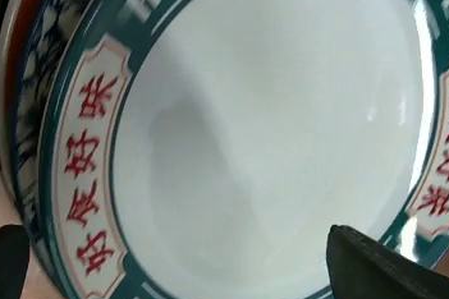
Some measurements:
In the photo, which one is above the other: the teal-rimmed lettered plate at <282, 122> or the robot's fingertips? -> the teal-rimmed lettered plate at <282, 122>
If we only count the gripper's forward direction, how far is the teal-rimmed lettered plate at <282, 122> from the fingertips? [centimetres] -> 6.1 centimetres
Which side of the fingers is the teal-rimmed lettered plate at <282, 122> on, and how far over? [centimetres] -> right by 4.0 centimetres
